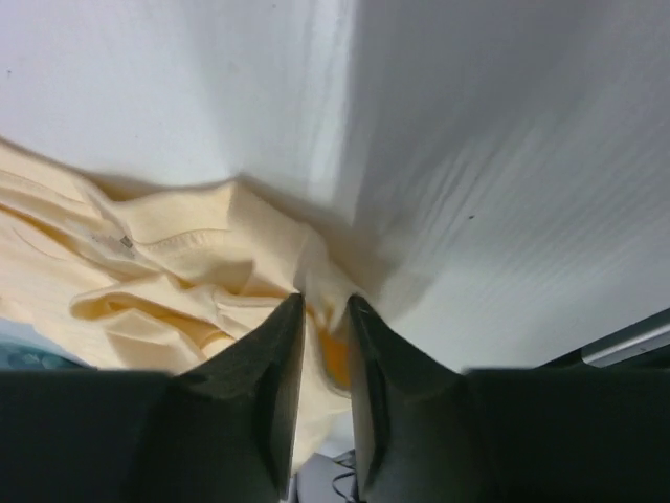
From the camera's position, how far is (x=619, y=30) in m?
0.07

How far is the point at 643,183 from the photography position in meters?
0.10

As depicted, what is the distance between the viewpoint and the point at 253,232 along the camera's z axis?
147 millimetres

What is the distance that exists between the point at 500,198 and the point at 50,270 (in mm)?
287

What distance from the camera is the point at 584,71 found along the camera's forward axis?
7.7 cm

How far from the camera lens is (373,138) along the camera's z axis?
10.5cm

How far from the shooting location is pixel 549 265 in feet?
0.43

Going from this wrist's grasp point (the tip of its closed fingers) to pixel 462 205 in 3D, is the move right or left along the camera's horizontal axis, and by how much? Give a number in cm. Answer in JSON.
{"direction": "right", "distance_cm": 4.0}

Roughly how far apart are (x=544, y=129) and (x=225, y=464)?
0.293ft

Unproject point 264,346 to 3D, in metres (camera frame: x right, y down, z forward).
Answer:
(-0.015, 0.021, 0.092)

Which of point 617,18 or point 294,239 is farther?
point 294,239

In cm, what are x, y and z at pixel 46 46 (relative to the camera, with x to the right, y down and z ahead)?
(-7.6, -5.4, 10.8)

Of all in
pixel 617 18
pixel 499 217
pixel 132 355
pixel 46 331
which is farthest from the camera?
pixel 46 331

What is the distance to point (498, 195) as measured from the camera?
0.11m

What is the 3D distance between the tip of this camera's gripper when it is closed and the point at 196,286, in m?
0.08

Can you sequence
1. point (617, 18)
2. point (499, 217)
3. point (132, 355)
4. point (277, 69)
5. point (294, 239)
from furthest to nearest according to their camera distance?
point (132, 355) > point (294, 239) > point (499, 217) > point (277, 69) > point (617, 18)

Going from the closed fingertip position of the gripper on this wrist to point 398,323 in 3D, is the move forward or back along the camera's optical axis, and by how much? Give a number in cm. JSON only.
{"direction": "forward", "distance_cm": 4.8}

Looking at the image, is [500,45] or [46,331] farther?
[46,331]

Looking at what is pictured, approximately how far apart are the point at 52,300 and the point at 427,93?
14.66 inches

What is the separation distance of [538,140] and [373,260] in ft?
0.25

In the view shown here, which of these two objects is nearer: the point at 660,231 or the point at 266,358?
the point at 266,358

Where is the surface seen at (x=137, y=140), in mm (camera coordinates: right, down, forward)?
(-63, -35, 132)

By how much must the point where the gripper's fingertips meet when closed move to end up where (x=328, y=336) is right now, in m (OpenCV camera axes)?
(0.001, 0.016, 0.017)

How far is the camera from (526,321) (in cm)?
16.3

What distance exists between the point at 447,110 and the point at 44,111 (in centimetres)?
12.6

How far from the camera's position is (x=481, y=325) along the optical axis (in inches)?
6.92
